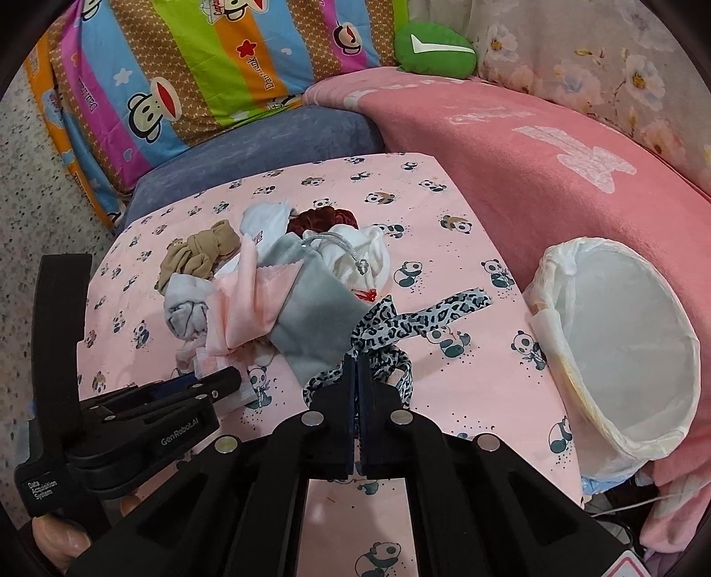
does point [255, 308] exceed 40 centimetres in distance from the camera no
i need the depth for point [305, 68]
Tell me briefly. Point [305, 68] appears at a camera distance of 71.5 centimetres.
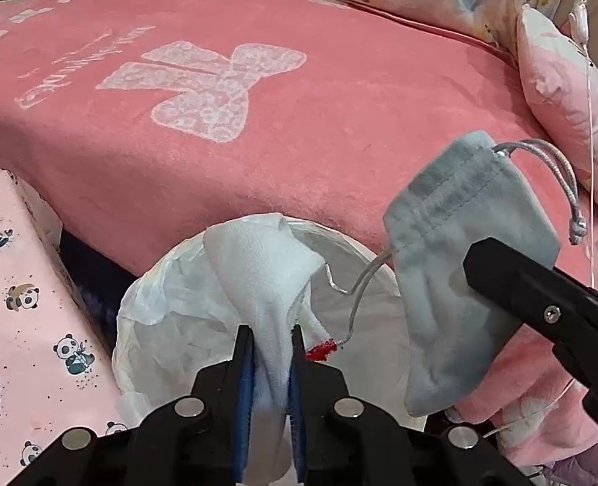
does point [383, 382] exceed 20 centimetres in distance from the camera yes
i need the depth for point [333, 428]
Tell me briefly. Point [333, 428] appears at a camera distance of 7.4 centimetres.
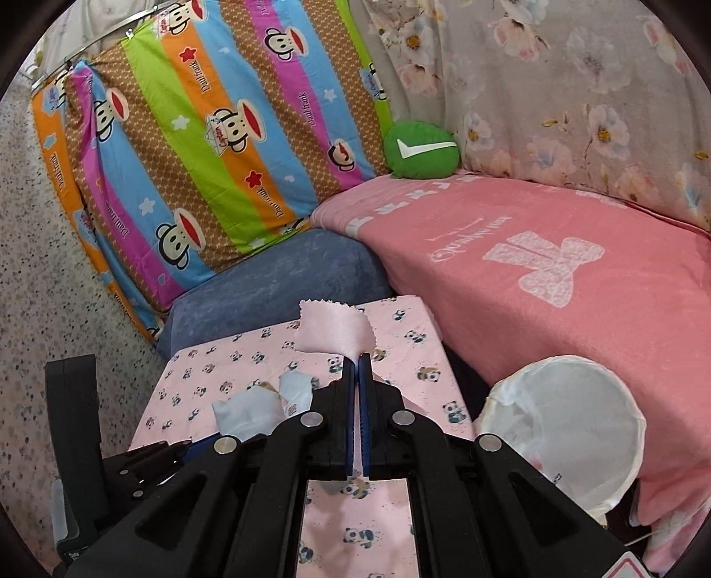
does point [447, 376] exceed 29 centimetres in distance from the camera yes
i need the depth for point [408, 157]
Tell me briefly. Point [408, 157] appears at a camera distance of 110.2 centimetres.
